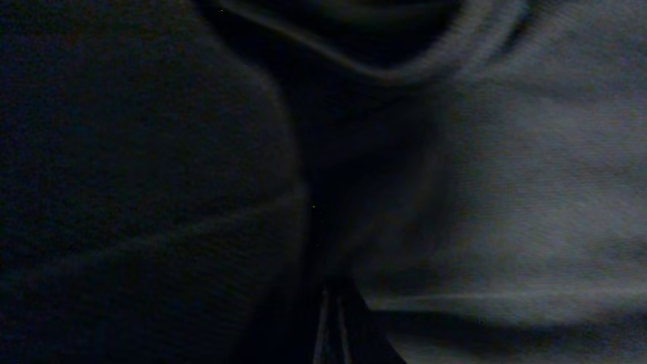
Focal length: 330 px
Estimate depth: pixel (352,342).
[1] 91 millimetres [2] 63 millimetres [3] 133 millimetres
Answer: 2
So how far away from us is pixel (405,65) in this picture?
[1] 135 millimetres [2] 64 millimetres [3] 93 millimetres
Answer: 3
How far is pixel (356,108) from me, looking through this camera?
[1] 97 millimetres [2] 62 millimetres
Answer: 1
